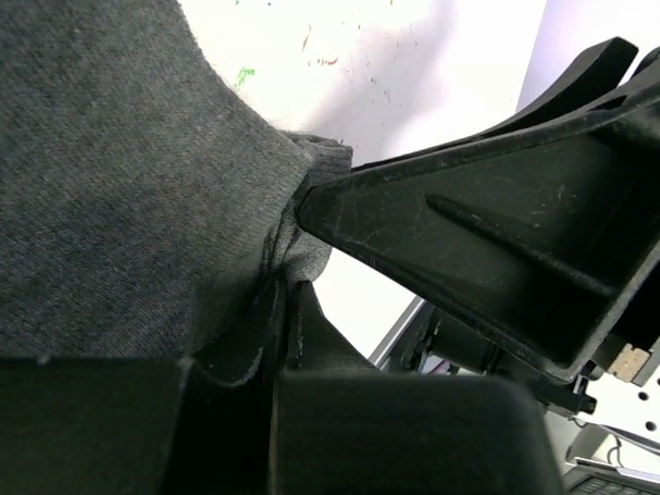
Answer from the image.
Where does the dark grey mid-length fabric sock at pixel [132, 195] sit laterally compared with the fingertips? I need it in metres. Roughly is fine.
left 0.03 metres
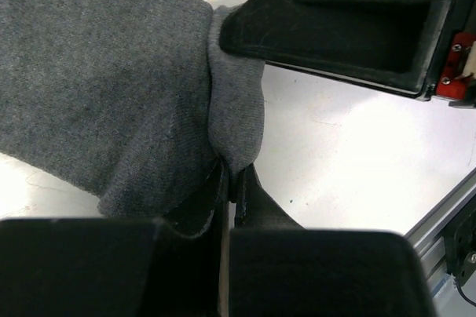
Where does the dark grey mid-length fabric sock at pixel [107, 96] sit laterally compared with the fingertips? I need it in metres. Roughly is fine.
left 0.05 metres
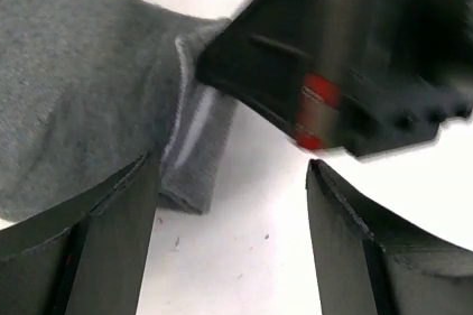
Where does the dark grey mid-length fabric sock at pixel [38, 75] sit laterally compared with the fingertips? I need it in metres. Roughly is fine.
left 0.08 metres
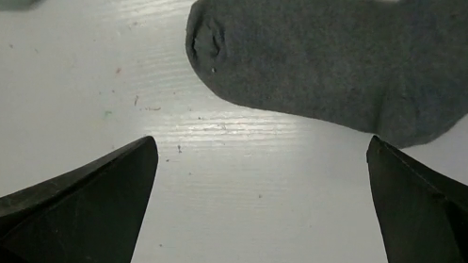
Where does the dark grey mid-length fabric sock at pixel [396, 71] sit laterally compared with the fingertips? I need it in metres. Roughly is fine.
right 0.09 metres
